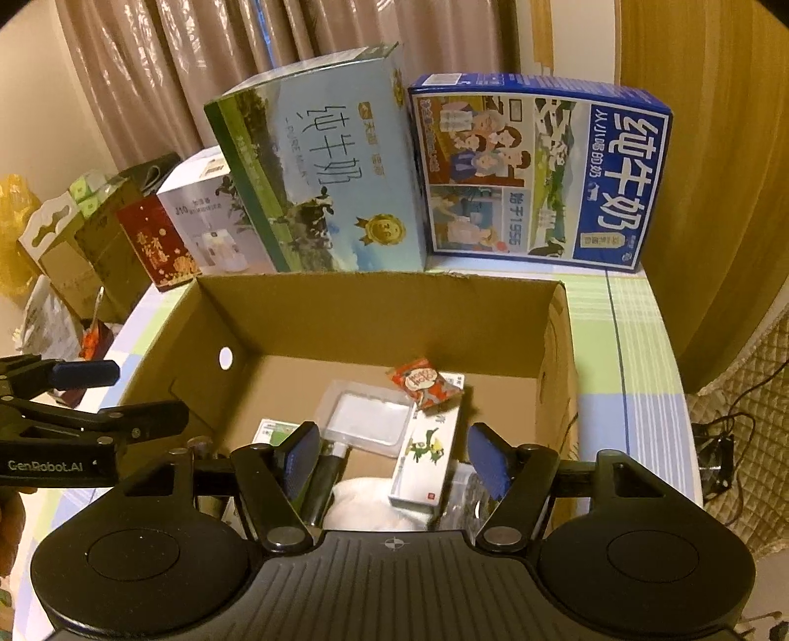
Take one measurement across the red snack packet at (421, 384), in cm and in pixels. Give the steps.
Actual size ~ 3.1 cm
Opposite edges: (410, 396), (436, 371)
Size in the image = sqrt((436 - 410)**2 + (396 - 371)**2) = 36 px
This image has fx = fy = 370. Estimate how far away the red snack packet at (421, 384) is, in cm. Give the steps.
Distance from the camera = focal length * actual size / size in the image = 370 * 3.1 / 36 = 31.9 cm
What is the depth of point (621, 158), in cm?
29.5
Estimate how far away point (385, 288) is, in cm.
28.3
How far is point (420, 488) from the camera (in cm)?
25.3
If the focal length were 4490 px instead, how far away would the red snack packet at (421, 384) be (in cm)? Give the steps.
Distance from the camera = focal length * actual size / size in the image = 4490 * 3.1 / 36 = 386.6 cm
